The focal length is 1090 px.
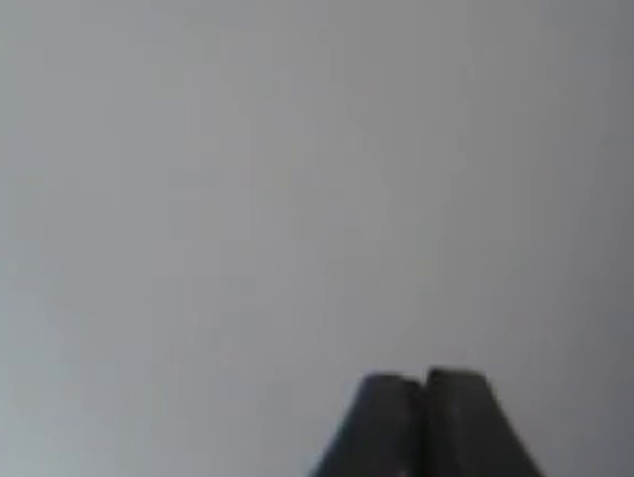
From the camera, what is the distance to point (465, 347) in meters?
0.92

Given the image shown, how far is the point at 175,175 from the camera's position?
943 mm

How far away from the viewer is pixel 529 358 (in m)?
0.91

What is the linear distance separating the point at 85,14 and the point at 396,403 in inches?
34.74

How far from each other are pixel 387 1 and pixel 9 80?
1.074 ft

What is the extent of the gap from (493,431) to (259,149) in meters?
0.84

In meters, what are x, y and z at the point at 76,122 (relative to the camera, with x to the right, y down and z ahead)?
(-0.203, -0.100, 0.949)

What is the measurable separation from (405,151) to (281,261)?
0.14m

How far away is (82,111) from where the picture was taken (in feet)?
3.11

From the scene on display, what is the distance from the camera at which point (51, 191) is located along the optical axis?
95.5 cm

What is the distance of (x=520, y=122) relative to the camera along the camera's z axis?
2.961 feet

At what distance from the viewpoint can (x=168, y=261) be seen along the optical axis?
948 millimetres

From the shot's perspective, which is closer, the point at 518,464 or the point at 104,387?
the point at 518,464

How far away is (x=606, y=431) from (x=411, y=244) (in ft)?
0.74

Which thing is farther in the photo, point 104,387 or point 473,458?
point 104,387

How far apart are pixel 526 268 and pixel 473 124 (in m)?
0.13

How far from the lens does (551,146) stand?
900mm

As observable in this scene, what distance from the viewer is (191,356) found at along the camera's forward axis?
95.2 centimetres

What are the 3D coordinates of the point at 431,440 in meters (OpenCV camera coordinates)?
(0.011, 0.018, 0.101)

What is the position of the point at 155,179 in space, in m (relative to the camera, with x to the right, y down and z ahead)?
(-0.136, -0.051, 0.945)

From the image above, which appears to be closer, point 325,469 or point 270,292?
point 325,469
